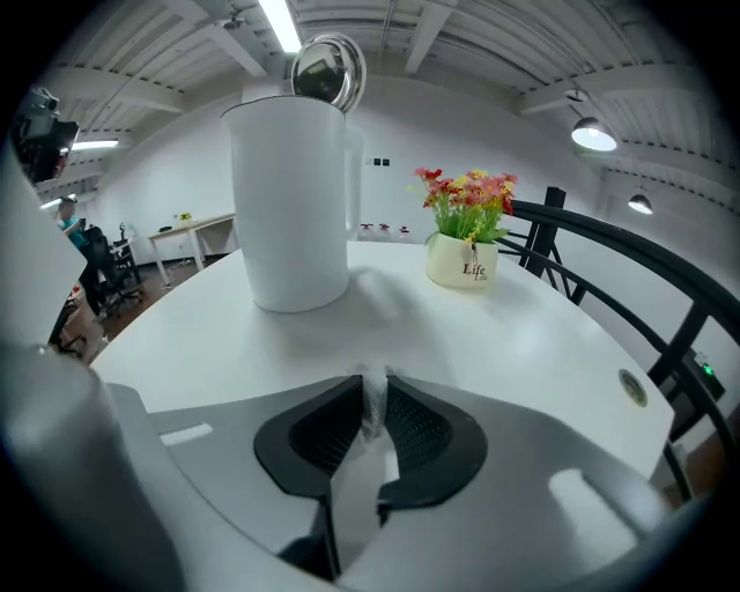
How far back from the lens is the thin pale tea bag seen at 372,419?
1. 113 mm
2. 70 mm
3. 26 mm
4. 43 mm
1
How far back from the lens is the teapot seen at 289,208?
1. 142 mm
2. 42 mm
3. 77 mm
1
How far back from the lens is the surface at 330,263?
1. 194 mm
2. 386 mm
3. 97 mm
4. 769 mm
1
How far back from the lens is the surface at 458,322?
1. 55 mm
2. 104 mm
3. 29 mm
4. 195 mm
4
